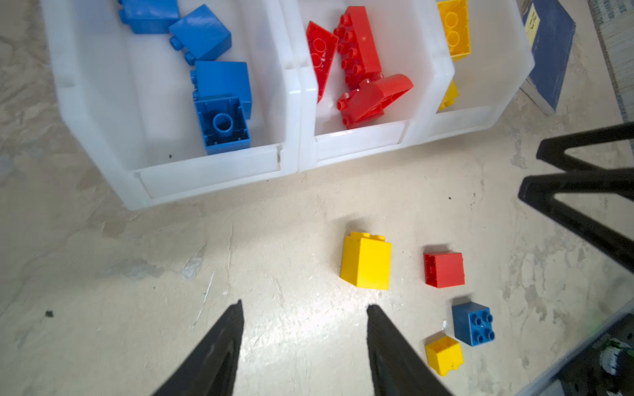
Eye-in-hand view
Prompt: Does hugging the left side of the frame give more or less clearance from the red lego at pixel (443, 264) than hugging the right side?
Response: more

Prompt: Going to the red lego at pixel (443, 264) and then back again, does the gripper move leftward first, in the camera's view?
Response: no

